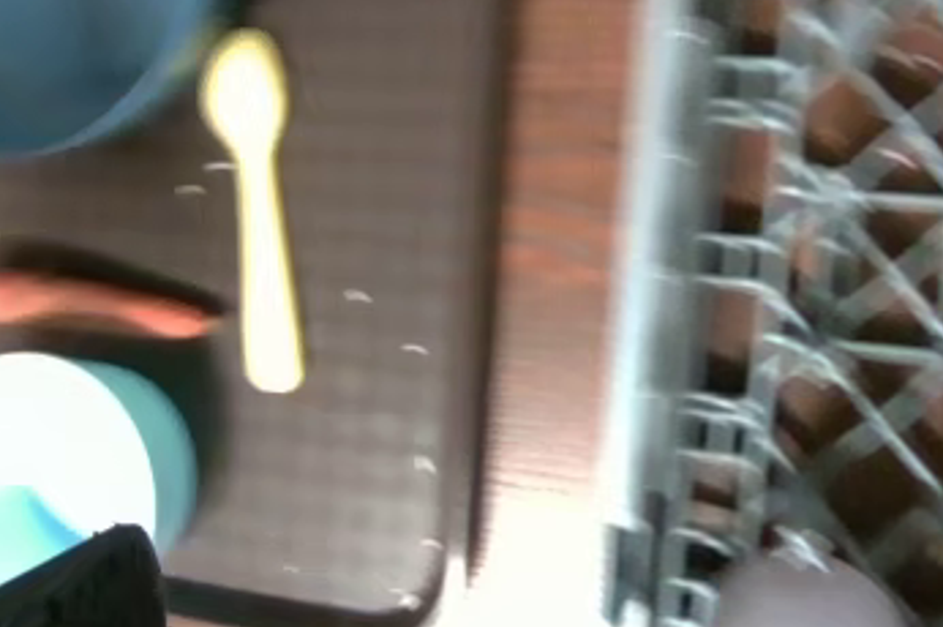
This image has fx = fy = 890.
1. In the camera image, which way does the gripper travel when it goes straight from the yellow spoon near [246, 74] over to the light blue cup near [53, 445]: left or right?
left
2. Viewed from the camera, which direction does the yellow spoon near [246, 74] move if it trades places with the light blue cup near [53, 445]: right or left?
left
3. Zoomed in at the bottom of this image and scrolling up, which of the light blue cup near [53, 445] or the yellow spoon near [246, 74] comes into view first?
the light blue cup
